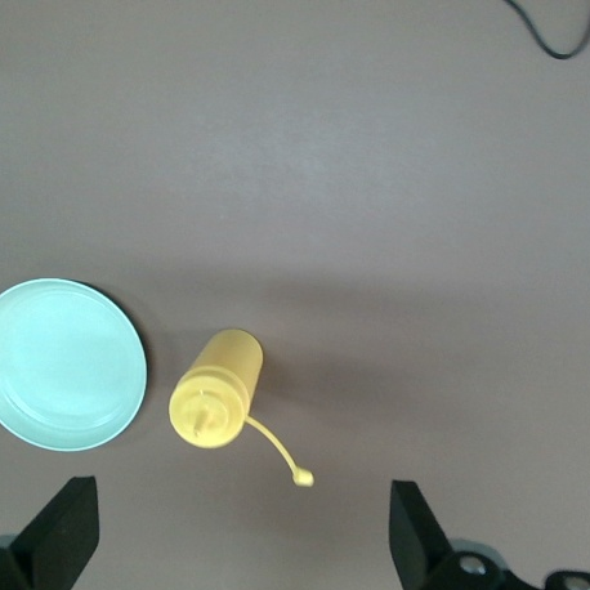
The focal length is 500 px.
### Is the gap between the fingertips and the yellow squeeze bottle @ x=210, y=399 smaller than 57 cm? Return a boolean.
True

